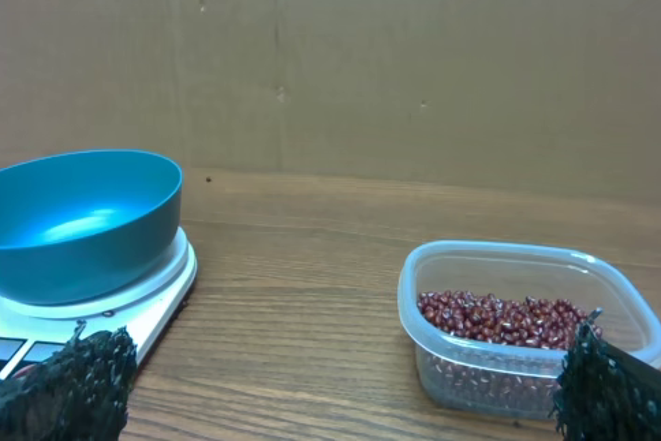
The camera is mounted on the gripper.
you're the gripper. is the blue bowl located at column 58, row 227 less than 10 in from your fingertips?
No
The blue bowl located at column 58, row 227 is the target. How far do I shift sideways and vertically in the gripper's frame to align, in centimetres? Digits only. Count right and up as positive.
-26.7, -12.1
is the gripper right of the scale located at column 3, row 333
Yes
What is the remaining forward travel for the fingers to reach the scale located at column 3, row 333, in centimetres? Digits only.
16.9
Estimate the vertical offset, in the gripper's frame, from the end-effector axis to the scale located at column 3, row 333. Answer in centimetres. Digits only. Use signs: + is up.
-14.9
